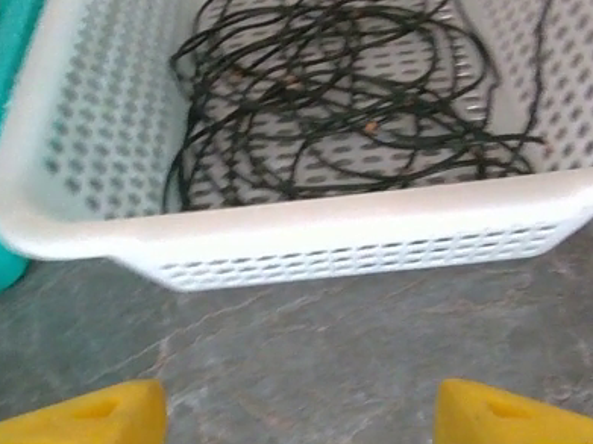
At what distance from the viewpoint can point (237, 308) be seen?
292 mm

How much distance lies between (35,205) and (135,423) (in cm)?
15.7

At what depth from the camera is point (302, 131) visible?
1.092ft

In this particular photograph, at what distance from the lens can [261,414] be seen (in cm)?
26.2

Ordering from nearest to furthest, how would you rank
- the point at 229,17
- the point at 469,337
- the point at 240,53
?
1. the point at 469,337
2. the point at 240,53
3. the point at 229,17

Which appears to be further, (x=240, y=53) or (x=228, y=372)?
(x=240, y=53)

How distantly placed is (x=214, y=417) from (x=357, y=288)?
8.8 centimetres

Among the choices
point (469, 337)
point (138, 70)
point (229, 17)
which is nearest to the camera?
point (469, 337)

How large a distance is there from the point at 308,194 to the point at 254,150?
0.151 ft

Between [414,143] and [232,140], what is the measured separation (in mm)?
102

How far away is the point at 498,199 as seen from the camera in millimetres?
183

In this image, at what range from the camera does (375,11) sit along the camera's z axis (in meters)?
0.378

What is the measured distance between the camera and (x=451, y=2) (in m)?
0.383

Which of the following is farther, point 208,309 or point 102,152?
point 208,309

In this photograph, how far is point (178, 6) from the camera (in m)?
0.398

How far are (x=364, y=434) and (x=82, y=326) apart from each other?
14.7 centimetres

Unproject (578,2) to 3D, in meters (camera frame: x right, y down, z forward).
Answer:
(0.130, -0.101, 0.266)

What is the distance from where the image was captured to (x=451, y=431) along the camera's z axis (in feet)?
0.284

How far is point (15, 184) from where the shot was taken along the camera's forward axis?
215 mm

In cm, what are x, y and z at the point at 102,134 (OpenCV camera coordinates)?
(-9.1, -4.1, 27.7)

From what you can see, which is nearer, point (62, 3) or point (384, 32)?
point (62, 3)

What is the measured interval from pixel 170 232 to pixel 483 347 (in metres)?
0.153

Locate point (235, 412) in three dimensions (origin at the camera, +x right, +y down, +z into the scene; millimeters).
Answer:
(-27, 83, 264)
